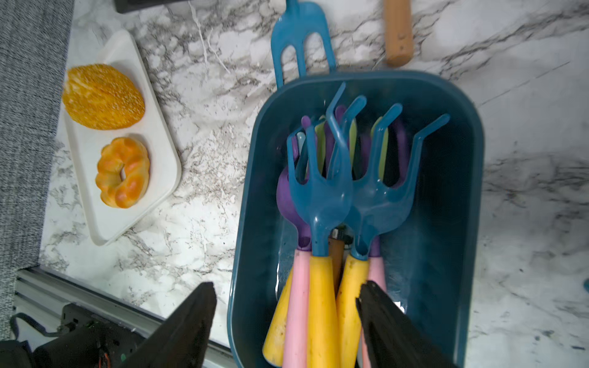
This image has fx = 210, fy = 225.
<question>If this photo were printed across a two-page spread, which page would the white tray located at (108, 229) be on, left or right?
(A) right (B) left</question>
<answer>(B)</answer>
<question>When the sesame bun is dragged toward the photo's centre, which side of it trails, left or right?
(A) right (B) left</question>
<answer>(B)</answer>
